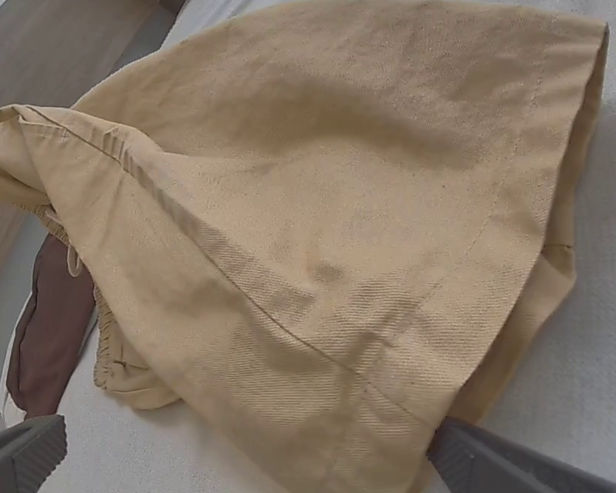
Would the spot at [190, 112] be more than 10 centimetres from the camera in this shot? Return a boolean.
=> True
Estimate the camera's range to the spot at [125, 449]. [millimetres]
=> The camera is 248 millimetres from the spot at [125, 449].
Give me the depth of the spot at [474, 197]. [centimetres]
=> The spot at [474, 197] sits about 11.7 centimetres away.
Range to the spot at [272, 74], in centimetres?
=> I'd say 18.0 centimetres.
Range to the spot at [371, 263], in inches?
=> It's roughly 4.5 inches from the lens.
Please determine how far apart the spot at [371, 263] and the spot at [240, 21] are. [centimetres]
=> roughly 17.7 centimetres
